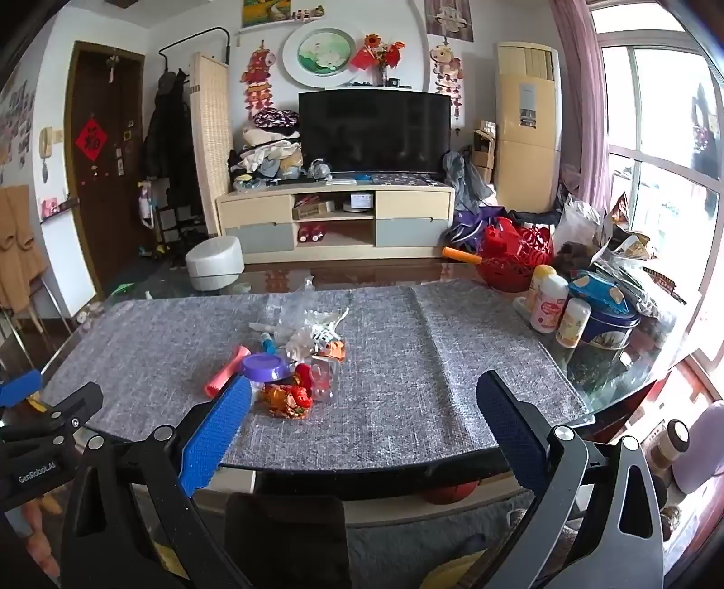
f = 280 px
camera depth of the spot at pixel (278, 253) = 1724 mm
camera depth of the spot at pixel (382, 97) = 1599 mm
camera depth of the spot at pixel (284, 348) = 421 mm
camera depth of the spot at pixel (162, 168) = 1541 mm
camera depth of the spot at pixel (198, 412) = 77 mm
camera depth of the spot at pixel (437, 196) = 1566 mm
